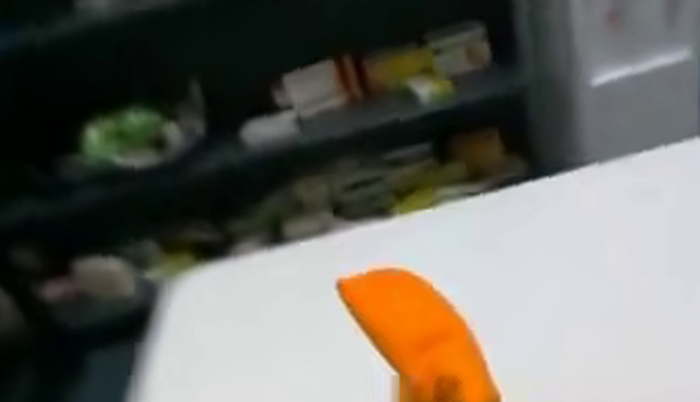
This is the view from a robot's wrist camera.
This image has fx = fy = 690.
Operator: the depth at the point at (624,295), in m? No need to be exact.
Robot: Roughly 0.50 m from the viewpoint.
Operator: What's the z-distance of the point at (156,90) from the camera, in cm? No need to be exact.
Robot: 186 cm.
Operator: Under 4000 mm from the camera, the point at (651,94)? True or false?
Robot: true
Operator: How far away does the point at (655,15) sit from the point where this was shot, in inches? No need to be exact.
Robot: I'd estimate 57 in.
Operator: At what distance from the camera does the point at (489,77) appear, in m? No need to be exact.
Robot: I'd say 1.67 m.
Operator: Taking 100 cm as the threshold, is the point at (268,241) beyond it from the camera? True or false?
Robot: true
